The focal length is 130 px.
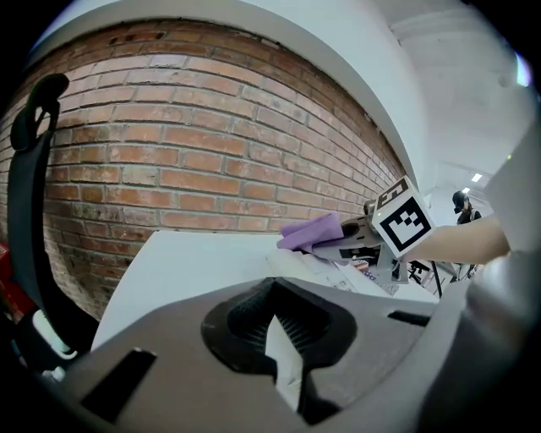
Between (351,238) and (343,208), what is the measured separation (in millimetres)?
539

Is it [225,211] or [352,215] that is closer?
[225,211]

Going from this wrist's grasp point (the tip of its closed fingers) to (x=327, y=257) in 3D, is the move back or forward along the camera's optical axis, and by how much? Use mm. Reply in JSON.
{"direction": "forward", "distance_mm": 105}

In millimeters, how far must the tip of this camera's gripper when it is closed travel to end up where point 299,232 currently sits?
134

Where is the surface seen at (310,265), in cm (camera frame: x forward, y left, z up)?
(23.0, -7.5, -9.5)

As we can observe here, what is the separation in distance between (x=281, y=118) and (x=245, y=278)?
47.5 centimetres

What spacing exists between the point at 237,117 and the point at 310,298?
432 mm

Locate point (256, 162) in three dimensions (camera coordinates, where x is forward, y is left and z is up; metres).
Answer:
(0.381, 0.047, 0.166)

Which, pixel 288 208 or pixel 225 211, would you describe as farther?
pixel 288 208

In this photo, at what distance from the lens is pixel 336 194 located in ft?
1.918

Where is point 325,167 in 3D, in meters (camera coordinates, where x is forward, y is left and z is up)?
(0.502, -0.231, 0.205)

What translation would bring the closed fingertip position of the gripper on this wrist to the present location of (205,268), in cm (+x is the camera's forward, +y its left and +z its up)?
(13.7, 15.0, -6.1)

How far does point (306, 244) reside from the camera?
0.239m

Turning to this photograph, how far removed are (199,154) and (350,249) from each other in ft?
1.354

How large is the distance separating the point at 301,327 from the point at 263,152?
417 millimetres

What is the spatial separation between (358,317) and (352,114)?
0.784m

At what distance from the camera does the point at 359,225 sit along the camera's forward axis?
19.7 centimetres

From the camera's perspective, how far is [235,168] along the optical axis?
0.361m

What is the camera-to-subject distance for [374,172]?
2.278 feet

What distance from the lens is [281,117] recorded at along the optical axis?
0.359 m

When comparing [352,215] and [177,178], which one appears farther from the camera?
[352,215]

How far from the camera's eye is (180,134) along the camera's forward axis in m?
0.265

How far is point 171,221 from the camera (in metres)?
0.326

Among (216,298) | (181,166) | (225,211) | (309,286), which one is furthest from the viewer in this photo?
(225,211)

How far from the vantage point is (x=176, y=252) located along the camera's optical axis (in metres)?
0.260

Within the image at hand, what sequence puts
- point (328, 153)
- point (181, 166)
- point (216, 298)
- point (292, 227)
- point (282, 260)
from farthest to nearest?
point (328, 153), point (181, 166), point (292, 227), point (282, 260), point (216, 298)

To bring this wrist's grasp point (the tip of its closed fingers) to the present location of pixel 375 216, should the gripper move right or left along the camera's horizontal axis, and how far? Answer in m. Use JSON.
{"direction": "right", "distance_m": 0.121}
